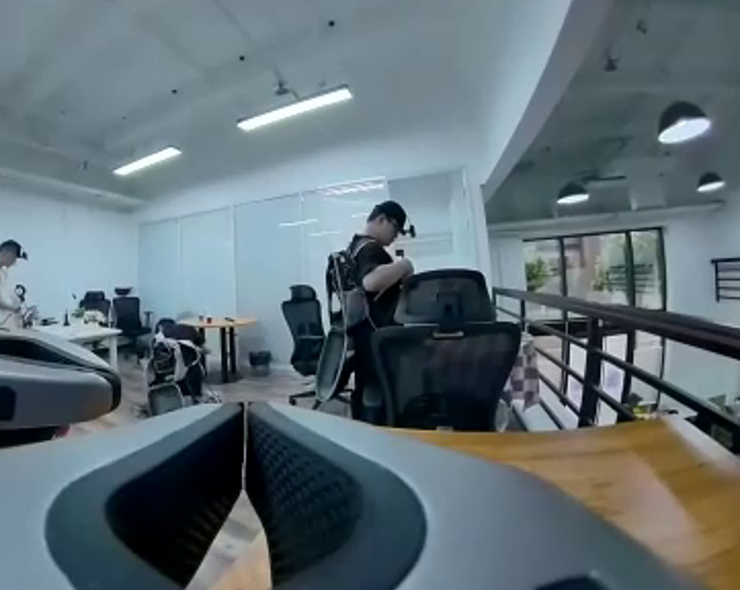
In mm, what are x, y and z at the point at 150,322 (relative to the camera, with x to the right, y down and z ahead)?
(-3727, 585, 4460)

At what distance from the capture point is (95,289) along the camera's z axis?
368.7 cm

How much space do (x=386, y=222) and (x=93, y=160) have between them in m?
4.678

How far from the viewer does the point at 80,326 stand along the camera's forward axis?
211.7 cm

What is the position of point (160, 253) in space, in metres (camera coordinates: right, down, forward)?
(-3.453, -0.670, 4.333)

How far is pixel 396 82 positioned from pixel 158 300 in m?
4.923

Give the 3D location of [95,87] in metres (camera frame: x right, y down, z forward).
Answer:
(-3.043, -2.505, 2.159)

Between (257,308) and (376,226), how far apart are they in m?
2.804

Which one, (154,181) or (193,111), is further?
(154,181)

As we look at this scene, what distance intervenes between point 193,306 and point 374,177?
3.296m

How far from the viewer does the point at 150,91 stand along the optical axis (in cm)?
260.9

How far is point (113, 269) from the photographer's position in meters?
4.033

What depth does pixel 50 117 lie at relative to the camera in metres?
2.239

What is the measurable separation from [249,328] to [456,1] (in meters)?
4.558

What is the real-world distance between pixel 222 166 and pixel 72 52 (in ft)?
8.534

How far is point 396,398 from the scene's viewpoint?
1250 mm

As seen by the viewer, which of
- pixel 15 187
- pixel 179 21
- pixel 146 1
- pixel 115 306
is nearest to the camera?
pixel 146 1

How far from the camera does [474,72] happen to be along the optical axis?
275.7cm

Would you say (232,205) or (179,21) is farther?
(232,205)

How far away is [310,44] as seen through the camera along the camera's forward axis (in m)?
2.610

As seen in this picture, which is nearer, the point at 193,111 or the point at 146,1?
the point at 146,1

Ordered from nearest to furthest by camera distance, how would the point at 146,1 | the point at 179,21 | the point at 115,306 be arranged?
the point at 146,1 < the point at 179,21 < the point at 115,306

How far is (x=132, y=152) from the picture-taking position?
361.4 cm
